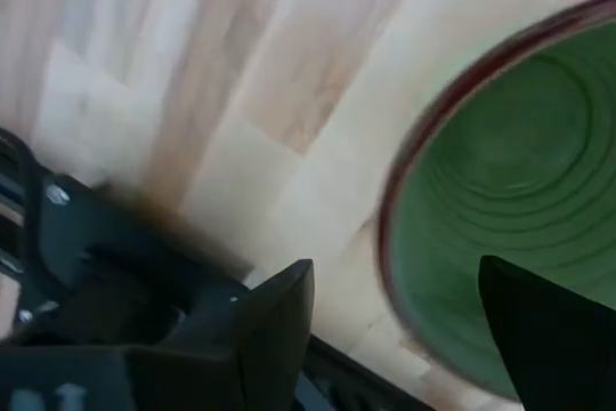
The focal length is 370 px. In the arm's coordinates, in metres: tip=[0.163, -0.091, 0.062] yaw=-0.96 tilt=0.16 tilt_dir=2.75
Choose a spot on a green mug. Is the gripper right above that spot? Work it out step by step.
Green mug: pixel (556, 172)
Spot straight below the gripper: (404, 183)
Error right in the picture ≈ 0.067 m
Error up in the picture ≈ 0.010 m
Picture right, in the arm's axes = (cos(yaw), sin(yaw)) = (cos(-0.96), sin(-0.96)) = (0.574, -0.819)
Picture up, in the arm's axes = (-sin(yaw), cos(yaw)) = (0.819, 0.574)
Move = error right * picture right + error up * picture up = 0.067 * (0.574, -0.819) + 0.010 * (0.819, 0.574) = (0.047, -0.049) m
Goal = tip + move = (0.163, -0.091) + (0.047, -0.049) = (0.210, -0.140) m
Distance to move = sqrt(0.047^2 + (-0.049)^2) = 0.068 m
Lined up (within 0.02 m)? 0.068 >= 0.02, so no
